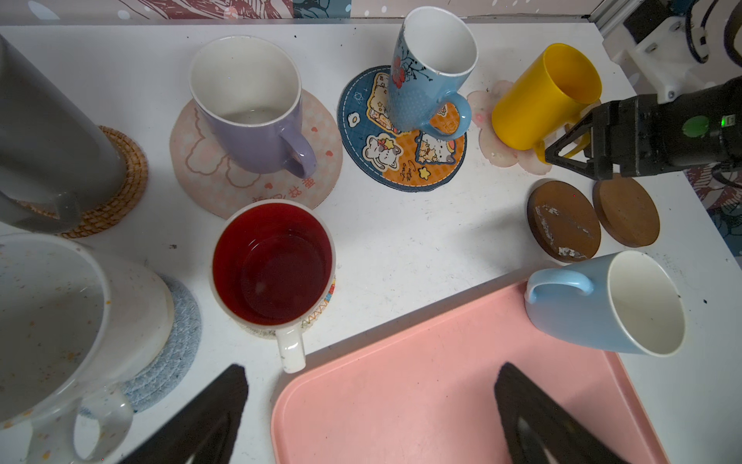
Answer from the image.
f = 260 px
> With respect to the gripper, is the yellow cup near x=537, y=91 located on the left or on the right?
Right.
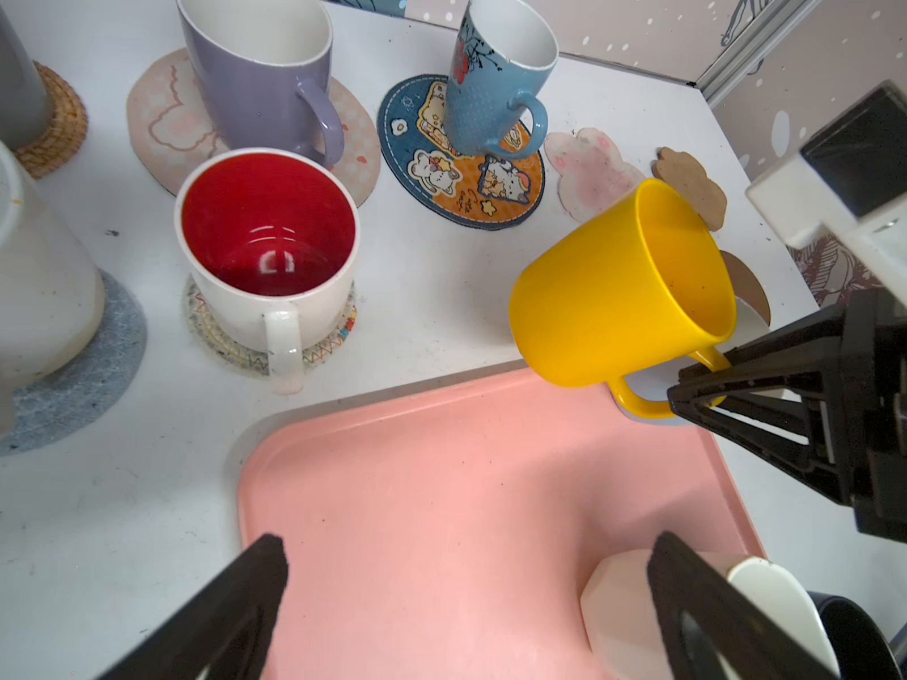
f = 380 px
> With respect to the gripper, is the yellow cup near x=623, y=301 located on the left or on the right?
Right.
